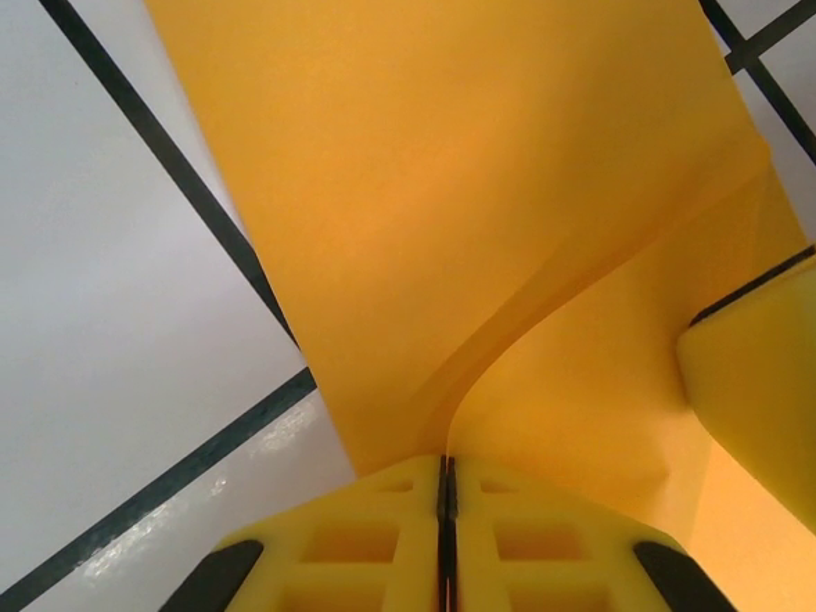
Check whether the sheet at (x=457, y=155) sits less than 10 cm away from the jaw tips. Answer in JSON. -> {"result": true}
